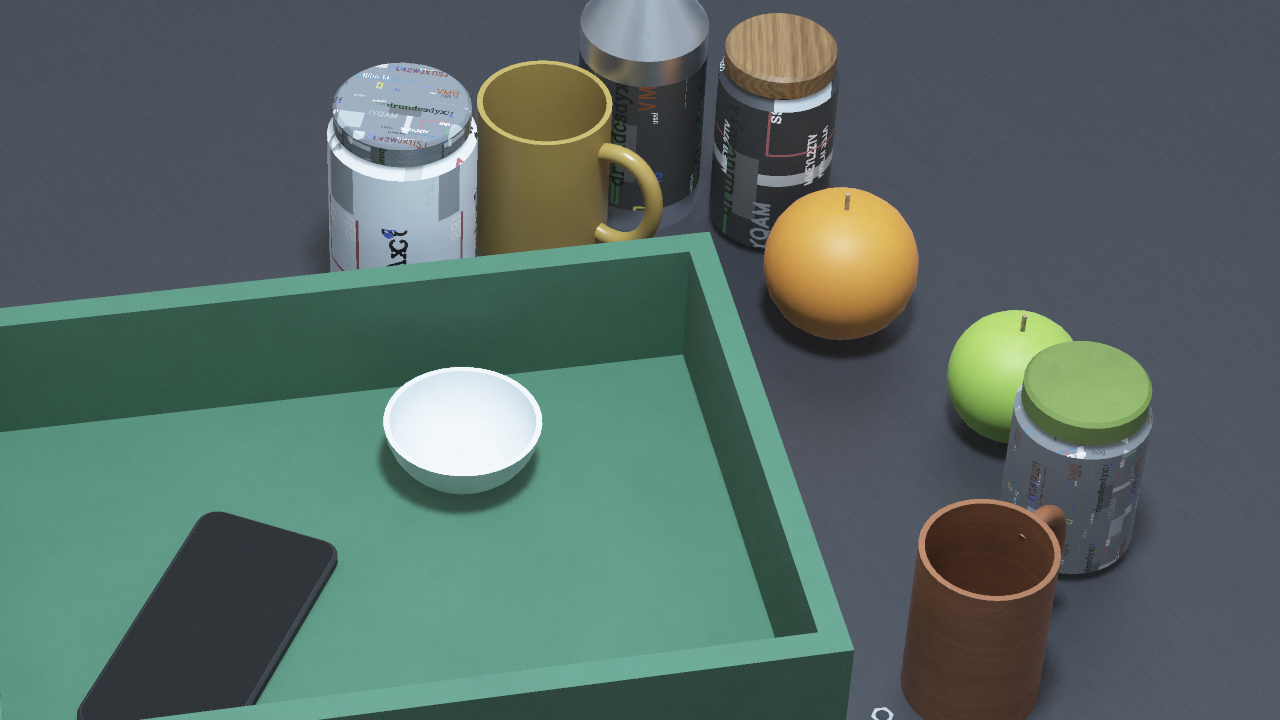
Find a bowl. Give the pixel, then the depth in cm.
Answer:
(462, 429), 186.7 cm

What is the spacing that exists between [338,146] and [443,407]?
14.5cm

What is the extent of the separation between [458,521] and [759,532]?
0.16 m

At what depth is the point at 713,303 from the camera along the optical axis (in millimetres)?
1845

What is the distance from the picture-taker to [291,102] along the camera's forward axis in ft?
6.79

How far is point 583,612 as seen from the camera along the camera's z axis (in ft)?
5.84

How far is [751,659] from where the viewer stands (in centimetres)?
166.5

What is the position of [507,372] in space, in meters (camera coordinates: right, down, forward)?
(-0.069, 0.007, 1.905)

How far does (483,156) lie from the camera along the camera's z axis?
6.319 ft

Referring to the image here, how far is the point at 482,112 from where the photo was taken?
191.4cm

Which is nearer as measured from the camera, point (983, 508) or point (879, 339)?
point (983, 508)

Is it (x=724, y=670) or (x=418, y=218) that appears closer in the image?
(x=724, y=670)

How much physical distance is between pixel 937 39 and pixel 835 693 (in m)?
0.57

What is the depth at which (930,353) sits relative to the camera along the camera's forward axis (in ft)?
6.35

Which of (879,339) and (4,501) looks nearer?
(4,501)

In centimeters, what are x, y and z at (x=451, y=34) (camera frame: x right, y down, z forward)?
(-11.0, -19.0, 212.4)

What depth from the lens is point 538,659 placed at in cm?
175.7

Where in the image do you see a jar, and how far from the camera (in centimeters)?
(1081,447), 175.7 centimeters
